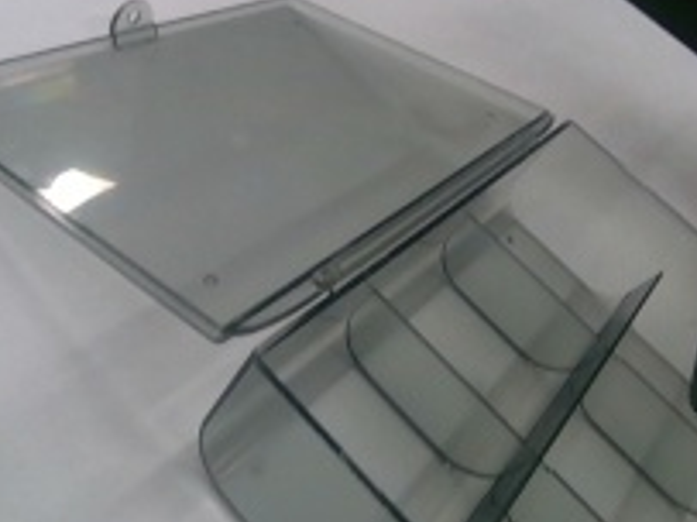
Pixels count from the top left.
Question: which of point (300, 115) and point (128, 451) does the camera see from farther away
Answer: I think point (300, 115).

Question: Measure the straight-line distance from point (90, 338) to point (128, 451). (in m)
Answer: Straight line: 0.031 m.

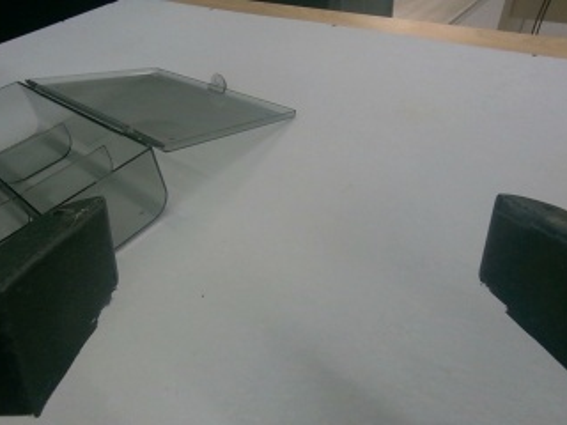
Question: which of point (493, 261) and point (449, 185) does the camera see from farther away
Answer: I think point (449, 185).

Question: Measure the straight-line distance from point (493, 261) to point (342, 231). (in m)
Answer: Straight line: 0.127 m.

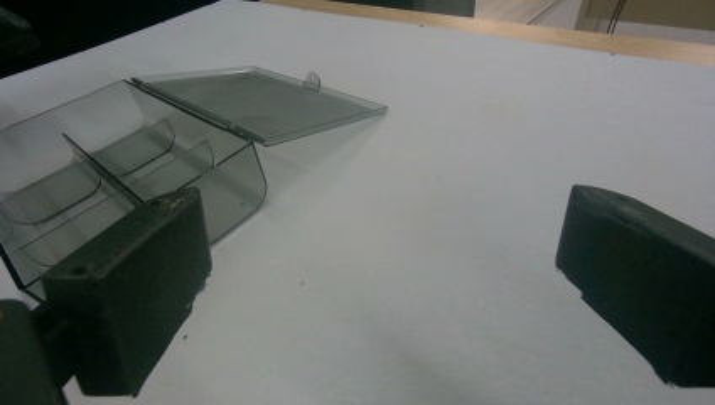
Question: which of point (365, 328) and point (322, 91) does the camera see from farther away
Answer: I think point (322, 91).

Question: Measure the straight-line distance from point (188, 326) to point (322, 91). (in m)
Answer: Straight line: 0.235 m.

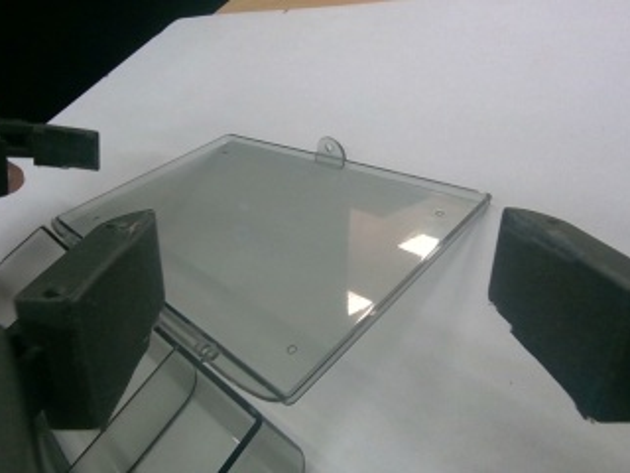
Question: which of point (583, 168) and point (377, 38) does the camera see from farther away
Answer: I think point (377, 38).

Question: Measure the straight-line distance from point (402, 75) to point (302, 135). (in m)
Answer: Straight line: 0.074 m.

